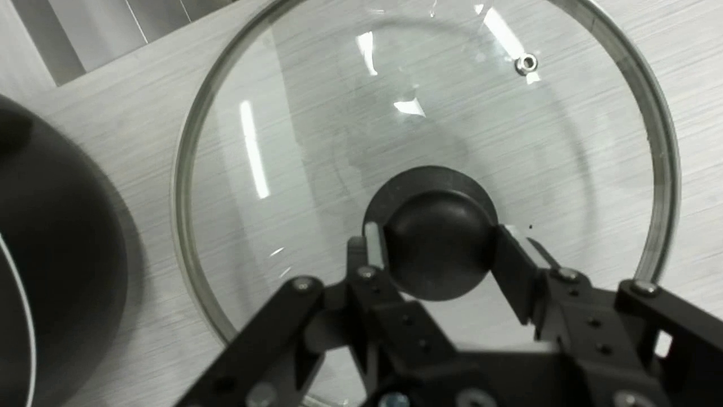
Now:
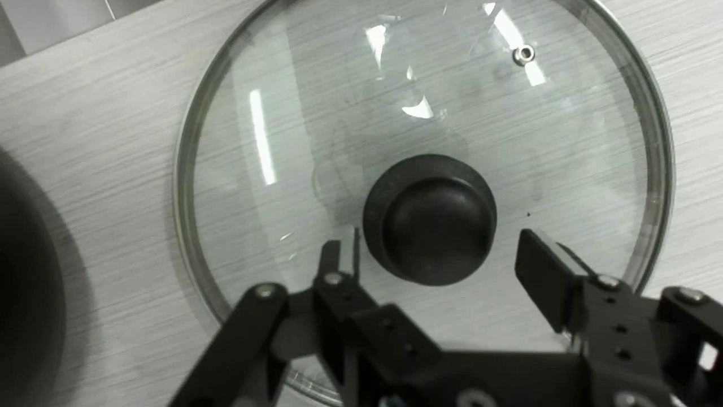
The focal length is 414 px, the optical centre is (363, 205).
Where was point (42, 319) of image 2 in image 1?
[113, 268]
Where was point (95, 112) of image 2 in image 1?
[143, 111]
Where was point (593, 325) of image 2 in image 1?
on the gripper
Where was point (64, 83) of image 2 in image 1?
[119, 90]
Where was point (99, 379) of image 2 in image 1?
[152, 321]
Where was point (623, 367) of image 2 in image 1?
on the gripper
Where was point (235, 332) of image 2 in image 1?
on the gripper
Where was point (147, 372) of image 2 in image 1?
[189, 314]
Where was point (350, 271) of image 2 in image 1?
on the gripper
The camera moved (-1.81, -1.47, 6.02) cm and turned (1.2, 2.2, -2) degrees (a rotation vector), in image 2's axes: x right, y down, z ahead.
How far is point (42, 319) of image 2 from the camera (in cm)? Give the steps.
Same point in image 1: (113, 268)
Lens distortion: small
With the camera's turn undone = (113, 268) rotated by (-1.2, -2.2, 2) degrees = (88, 269)
Parallax in y = 269 − 319 = -50 px
Pixels from centre = 269 − 205 = 64 px
Depth = (focal length × move down − pixels from centre × move ahead) / parallax = (414 × (-1.47) − 64 × 6.02) / (-50) = (-608.58 − 385.28) / (-50) = -993.86 / (-50) = 19.9 cm
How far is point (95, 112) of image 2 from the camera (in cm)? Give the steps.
Same point in image 1: (143, 111)
Lens distortion: small
With the camera's turn undone = (143, 111) rotated by (-1.2, -2.2, 2) degrees = (127, 110)
Parallax in x = 127 − 95 = 32 px
Pixels from centre = 127 − 363 = -236 px
Depth = (focal length × move right − pixels from centre × move ahead) / parallax = (414 × (-1.81) − (-236) × 6.02) / 32 = (-749.34 − (-1420.72)) / 32 = 671.38 / 32 = 21.0 cm
